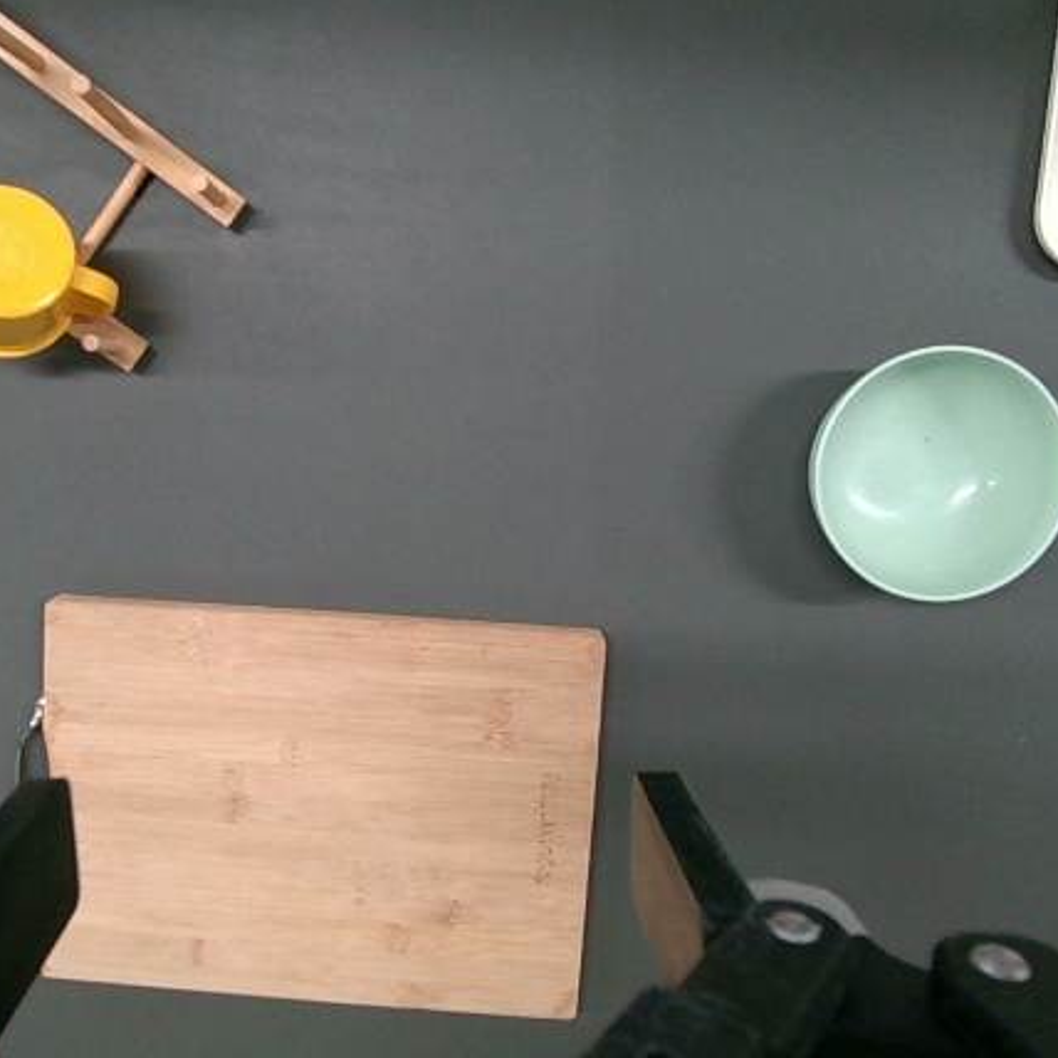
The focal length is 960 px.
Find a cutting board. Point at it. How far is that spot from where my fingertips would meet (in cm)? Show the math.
Where the fingertips would meet: pixel (357, 837), depth ≈ 16.4 cm
Cutting board: pixel (337, 804), depth ≈ 56.7 cm
Forward = object depth − fingertip depth = 56.7 − 16.4 = 40.3 cm
Right of the fingertips ≈ -3.7 cm
Down from the fingertips ≈ 13.3 cm
Total distance = √(forward² + right² + down²) = √(40.3² + (-3.7)² + 13.3²) = 42.6 cm
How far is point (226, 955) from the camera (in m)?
0.58
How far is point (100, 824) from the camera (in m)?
0.57
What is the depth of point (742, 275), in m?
0.55
